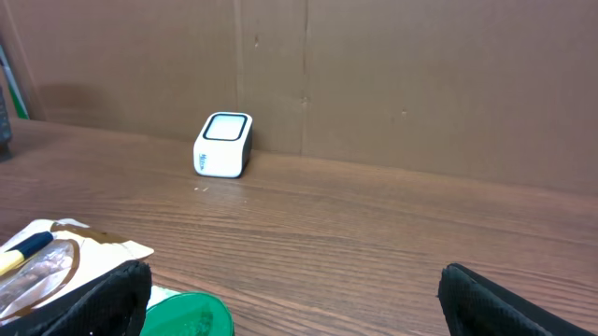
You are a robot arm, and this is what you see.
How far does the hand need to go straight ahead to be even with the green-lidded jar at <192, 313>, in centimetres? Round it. ~7 cm.
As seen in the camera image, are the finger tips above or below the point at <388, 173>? Below.
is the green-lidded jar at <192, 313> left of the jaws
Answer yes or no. Yes.
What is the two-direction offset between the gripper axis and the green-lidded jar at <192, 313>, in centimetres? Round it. Left: 7 cm; down: 10 cm.
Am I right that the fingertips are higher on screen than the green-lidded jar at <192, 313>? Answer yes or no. Yes.
